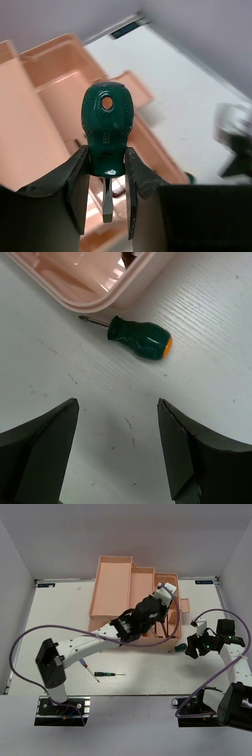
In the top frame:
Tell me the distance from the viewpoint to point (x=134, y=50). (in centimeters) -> 60.8 centimeters
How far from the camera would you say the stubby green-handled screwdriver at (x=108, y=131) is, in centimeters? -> 12.7 centimeters
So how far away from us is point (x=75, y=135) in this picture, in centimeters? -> 47.0 centimeters
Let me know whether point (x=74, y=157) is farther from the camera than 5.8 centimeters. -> Yes
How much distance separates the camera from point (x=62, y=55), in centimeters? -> 49.7 centimeters
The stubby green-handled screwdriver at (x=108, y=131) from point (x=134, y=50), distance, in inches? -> 21.0 inches
